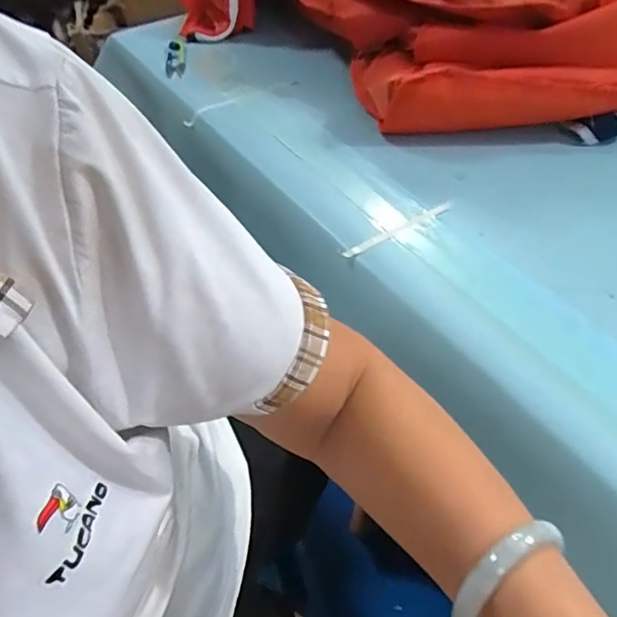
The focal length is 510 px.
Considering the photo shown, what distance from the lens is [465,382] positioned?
1.269ft

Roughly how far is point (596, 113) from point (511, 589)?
0.520 metres

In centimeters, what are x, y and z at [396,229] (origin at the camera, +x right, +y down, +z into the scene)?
(9.0, -7.8, 50.3)

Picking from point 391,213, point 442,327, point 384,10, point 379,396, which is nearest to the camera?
point 379,396

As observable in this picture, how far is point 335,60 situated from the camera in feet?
2.413

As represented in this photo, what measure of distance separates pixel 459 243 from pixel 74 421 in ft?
1.205

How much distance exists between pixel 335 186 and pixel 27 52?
0.392 meters

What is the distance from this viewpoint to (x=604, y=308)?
1.277ft

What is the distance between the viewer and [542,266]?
426 mm

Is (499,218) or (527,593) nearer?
(527,593)

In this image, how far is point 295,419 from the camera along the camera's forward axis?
0.297 m

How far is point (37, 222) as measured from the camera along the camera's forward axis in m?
0.179

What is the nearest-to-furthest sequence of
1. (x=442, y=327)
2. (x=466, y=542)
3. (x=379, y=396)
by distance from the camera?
(x=466, y=542), (x=379, y=396), (x=442, y=327)

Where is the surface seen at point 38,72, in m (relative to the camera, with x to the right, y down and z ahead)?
(-0.085, -0.076, 0.181)

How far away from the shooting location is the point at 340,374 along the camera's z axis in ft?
0.930

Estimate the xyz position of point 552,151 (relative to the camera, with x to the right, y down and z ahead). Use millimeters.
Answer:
(276, -177, 545)

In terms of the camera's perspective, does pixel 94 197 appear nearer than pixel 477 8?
Yes

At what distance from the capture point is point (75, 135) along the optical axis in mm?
179

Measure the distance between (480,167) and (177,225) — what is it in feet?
1.375

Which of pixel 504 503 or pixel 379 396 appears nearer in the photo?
pixel 504 503

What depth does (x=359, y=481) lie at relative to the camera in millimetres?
290

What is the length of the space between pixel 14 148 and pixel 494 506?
0.240 meters

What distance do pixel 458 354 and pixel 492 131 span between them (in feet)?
1.092
